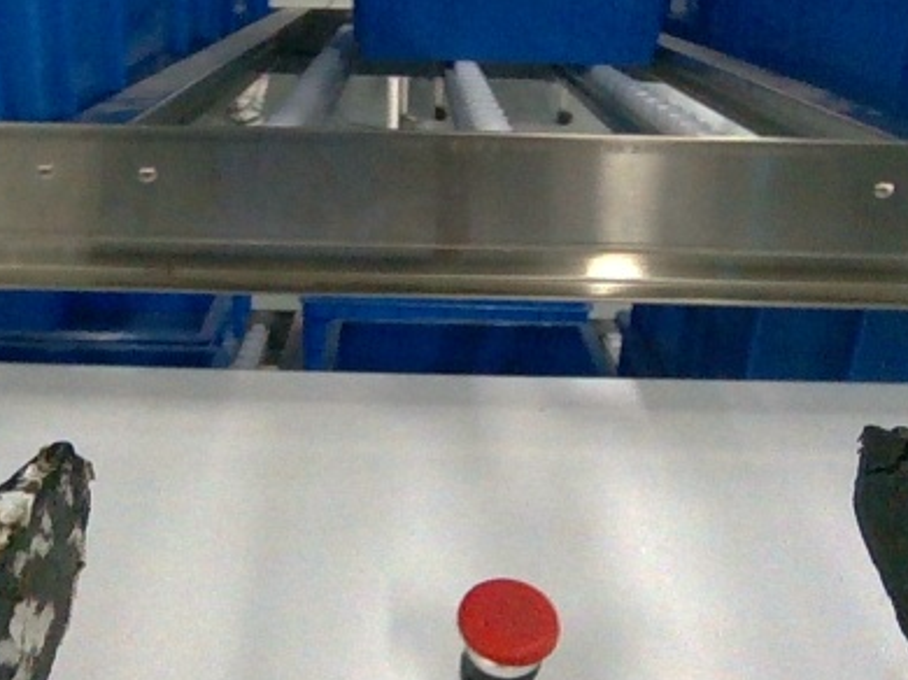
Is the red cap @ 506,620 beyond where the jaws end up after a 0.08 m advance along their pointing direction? Yes
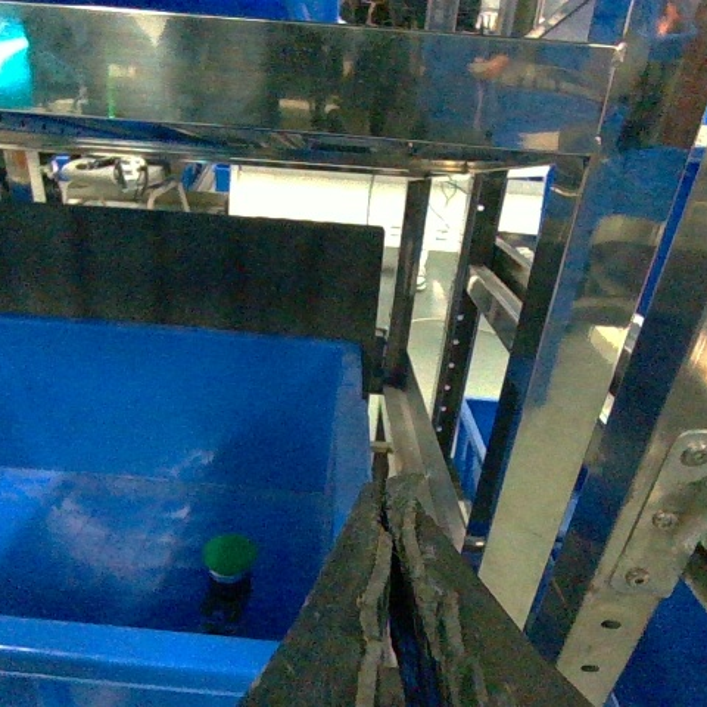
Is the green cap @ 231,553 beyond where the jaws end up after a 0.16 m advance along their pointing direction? Yes
